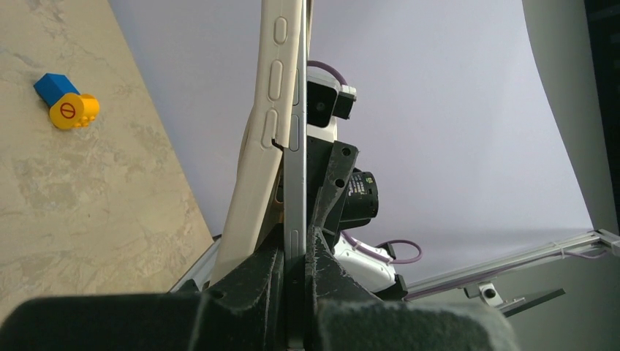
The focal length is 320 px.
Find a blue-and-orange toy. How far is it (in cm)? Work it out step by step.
Position in the image: (74, 106)
Endpoints: (49, 117), (76, 90)
Apparent span = √((76 − 49)² + (117 − 90)²) = 38 px
True span ≈ 6.0 cm
Distance = focal length × true span / apparent span = 320 × 6.0 / 38 = 50.5 cm
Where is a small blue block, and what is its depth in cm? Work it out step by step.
Position in the image: (53, 85)
Endpoints: (43, 99), (67, 79)
Apparent span = √((67 − 43)² + (99 − 79)²) = 31 px
True span ≈ 4.5 cm
Distance = focal length × true span / apparent span = 320 × 4.5 / 31 = 46.5 cm
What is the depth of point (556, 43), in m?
1.874
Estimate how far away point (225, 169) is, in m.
0.813
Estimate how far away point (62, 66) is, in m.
0.530
